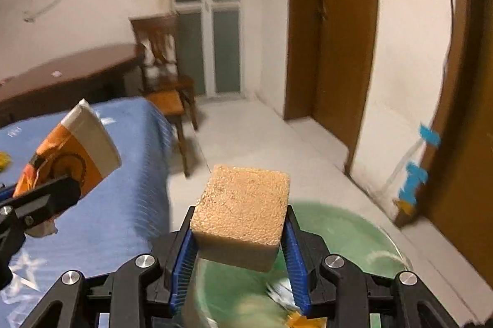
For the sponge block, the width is 37 mm.
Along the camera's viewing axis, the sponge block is 103 mm out.
